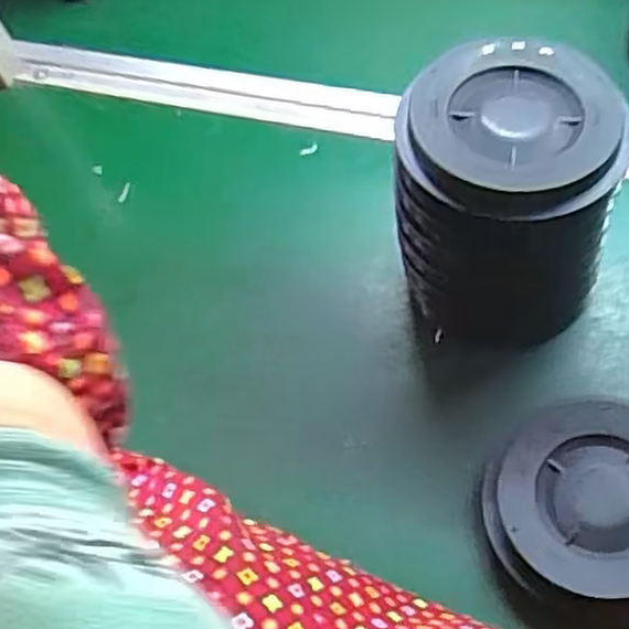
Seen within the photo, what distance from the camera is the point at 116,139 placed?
0.651 m

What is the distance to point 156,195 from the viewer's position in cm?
61.8

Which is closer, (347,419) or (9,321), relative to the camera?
(9,321)

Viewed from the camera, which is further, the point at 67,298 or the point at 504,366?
the point at 504,366

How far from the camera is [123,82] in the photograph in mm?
679

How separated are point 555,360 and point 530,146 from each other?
5.57 inches

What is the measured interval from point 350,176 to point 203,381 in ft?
0.616

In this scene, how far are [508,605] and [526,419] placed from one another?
101 millimetres

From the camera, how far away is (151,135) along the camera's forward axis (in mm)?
652

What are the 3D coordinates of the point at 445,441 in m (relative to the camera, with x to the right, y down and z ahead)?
(0.077, 0.074, 0.447)

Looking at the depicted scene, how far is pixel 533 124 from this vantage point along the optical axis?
0.403 meters

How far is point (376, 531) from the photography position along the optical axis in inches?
16.90

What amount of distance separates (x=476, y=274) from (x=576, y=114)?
0.099 m

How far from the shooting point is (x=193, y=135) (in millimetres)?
644

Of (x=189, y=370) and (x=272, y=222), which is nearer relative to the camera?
(x=189, y=370)

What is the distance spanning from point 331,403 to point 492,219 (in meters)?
0.165

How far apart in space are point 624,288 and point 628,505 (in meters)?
0.155

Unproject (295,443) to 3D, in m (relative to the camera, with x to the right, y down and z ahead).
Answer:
(-0.009, 0.077, 0.475)

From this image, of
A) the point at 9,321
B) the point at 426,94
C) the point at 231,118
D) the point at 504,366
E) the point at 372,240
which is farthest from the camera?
the point at 231,118

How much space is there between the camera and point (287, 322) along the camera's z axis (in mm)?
526

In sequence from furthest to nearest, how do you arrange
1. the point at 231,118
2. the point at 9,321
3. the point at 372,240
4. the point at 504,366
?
1. the point at 231,118
2. the point at 372,240
3. the point at 504,366
4. the point at 9,321

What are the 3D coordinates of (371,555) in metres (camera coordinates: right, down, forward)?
(0.032, 0.131, 0.423)

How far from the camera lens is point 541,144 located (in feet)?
1.296
